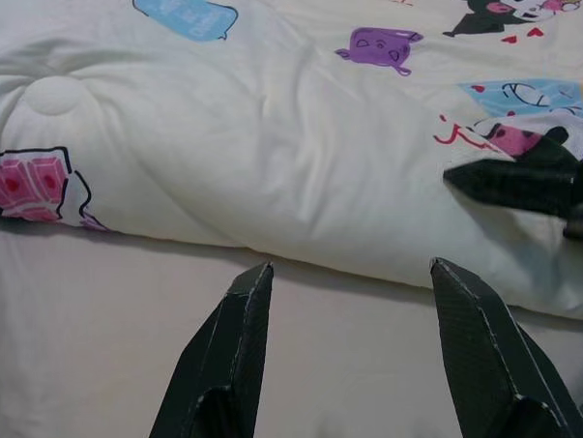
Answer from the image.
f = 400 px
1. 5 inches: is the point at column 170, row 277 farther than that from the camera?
Yes
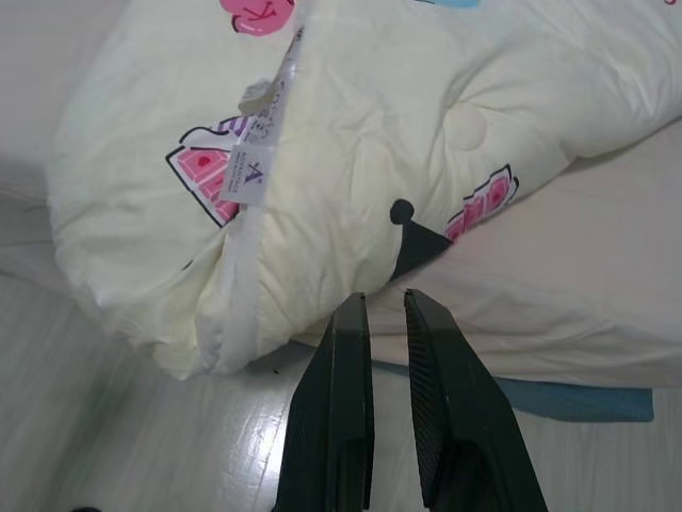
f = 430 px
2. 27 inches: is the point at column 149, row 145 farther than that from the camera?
No
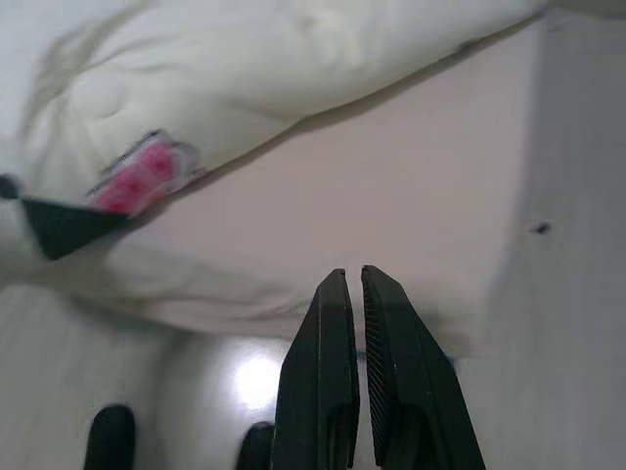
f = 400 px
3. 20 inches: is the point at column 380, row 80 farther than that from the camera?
No
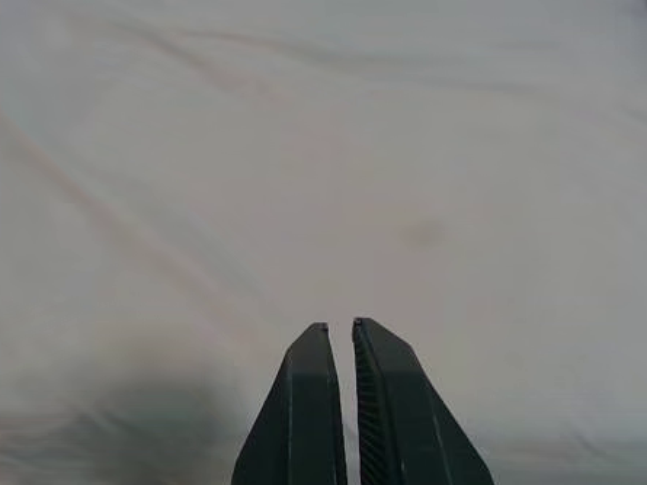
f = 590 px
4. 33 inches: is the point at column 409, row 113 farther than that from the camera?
No
